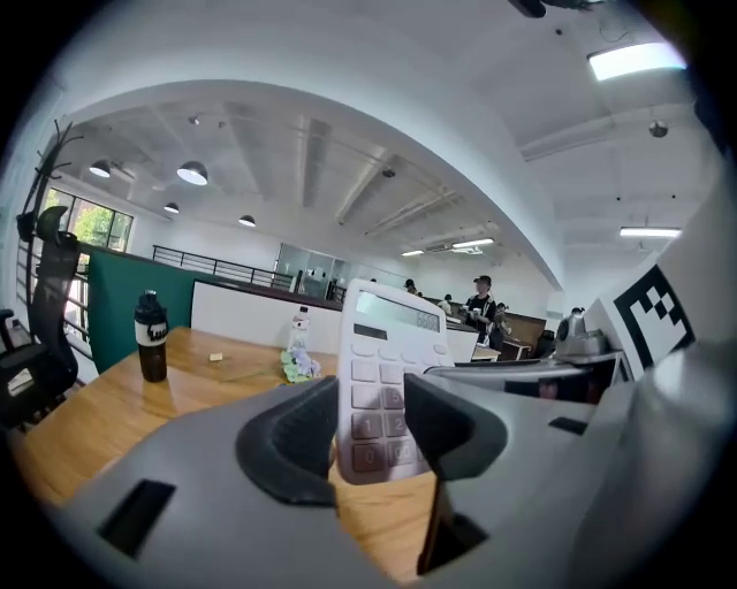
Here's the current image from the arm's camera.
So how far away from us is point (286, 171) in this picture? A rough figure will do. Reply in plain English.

I'd estimate 11 ft.

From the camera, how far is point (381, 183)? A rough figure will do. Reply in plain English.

It's about 11 ft away.

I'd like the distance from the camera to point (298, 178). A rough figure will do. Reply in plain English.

12 ft or so.

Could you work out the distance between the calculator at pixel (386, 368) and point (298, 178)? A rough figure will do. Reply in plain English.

Best guess: 16 ft.

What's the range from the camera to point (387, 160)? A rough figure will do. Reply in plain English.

Maybe 8 ft.

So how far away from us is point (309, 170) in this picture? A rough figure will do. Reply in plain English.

That's 11 ft.

